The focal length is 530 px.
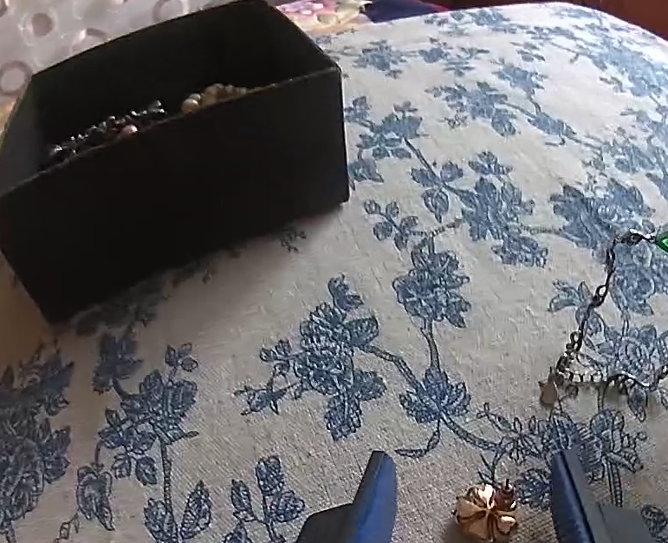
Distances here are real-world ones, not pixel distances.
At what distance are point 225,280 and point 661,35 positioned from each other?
1381mm

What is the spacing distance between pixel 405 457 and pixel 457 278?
0.216ft

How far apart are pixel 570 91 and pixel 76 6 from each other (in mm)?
1988

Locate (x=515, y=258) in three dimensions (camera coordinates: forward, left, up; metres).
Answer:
(0.176, -0.062, 0.005)

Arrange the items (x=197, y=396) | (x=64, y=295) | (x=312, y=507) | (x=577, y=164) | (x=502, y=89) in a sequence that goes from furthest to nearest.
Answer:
(x=502, y=89), (x=577, y=164), (x=64, y=295), (x=197, y=396), (x=312, y=507)

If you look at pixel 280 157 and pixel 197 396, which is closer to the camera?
pixel 197 396

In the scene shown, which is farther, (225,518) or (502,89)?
(502,89)

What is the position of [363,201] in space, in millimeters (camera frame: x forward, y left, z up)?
(207, -11, 27)

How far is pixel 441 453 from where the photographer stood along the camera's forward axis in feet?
0.425

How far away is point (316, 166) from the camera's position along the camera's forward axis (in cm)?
18.9

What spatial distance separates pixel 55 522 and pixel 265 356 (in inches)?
3.29

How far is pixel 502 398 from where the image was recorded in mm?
138

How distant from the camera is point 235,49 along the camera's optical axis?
26.1 centimetres

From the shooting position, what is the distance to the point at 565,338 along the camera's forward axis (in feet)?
0.490

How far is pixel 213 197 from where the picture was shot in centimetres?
17.9

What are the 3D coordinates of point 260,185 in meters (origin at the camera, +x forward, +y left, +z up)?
(0.184, 0.026, 0.030)

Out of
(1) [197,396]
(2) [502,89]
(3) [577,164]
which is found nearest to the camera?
(1) [197,396]

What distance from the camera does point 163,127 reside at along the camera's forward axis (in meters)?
0.156

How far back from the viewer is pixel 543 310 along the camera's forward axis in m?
0.159

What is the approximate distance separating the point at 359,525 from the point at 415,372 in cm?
6.6

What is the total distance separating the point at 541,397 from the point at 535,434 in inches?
0.47

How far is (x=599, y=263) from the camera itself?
0.170 m
